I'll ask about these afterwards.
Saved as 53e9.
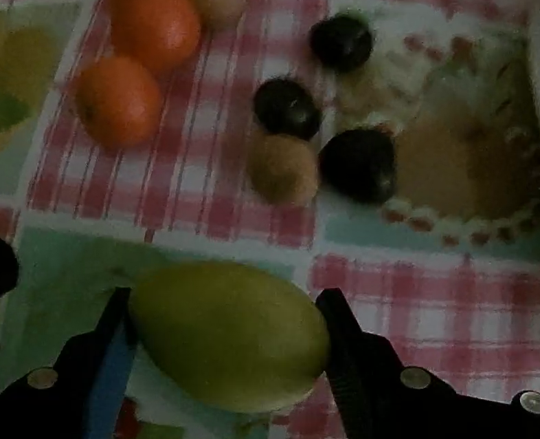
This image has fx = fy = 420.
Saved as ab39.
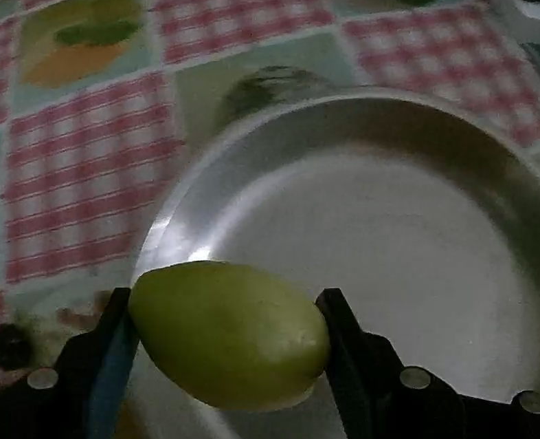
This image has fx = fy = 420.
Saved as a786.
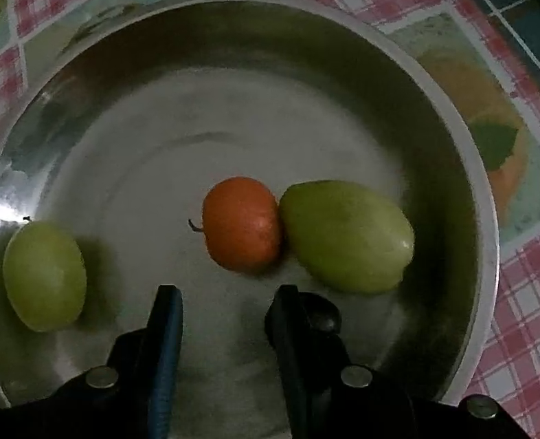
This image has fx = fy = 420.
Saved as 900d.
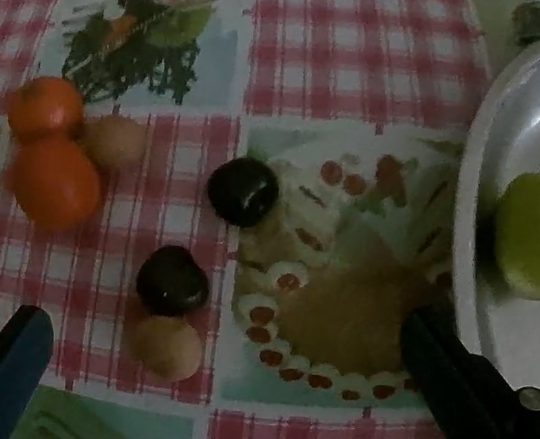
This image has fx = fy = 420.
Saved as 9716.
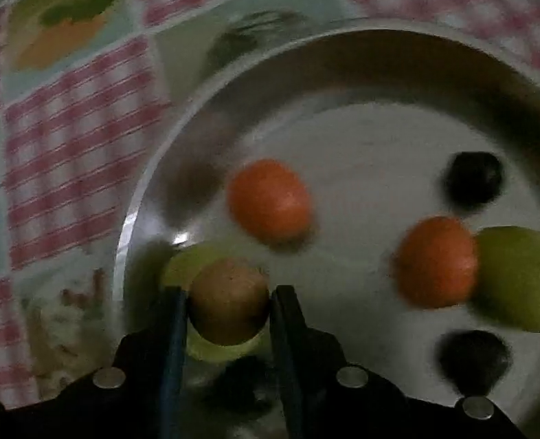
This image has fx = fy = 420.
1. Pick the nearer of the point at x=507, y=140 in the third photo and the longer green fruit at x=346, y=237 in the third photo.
longer green fruit at x=346, y=237 in the third photo
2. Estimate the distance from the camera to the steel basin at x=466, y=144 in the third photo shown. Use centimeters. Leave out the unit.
14
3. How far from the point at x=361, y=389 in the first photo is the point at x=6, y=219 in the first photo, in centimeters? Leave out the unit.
16
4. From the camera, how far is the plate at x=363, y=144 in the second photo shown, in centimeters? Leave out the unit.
23
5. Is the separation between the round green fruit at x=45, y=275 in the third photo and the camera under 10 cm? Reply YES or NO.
NO
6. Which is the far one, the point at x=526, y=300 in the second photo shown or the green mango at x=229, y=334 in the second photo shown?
point at x=526, y=300 in the second photo shown
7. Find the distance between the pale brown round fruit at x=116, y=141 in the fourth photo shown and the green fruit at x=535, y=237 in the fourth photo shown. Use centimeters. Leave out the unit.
17
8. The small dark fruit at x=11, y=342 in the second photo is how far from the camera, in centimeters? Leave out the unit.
19
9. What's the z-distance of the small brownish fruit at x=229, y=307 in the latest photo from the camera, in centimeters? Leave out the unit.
12
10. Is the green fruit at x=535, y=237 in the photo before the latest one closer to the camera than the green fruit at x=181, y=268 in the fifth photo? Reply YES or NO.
YES
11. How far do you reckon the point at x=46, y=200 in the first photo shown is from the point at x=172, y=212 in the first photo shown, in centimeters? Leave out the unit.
6
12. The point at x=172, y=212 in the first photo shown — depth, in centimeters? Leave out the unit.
16
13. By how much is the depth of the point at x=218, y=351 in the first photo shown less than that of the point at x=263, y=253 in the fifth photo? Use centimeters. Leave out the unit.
10
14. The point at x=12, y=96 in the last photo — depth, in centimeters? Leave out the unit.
26
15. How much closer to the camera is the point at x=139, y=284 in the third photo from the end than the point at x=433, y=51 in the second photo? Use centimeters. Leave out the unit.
7
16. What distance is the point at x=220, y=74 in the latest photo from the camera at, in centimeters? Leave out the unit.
19
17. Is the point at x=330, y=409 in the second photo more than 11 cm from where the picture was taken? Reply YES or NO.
YES
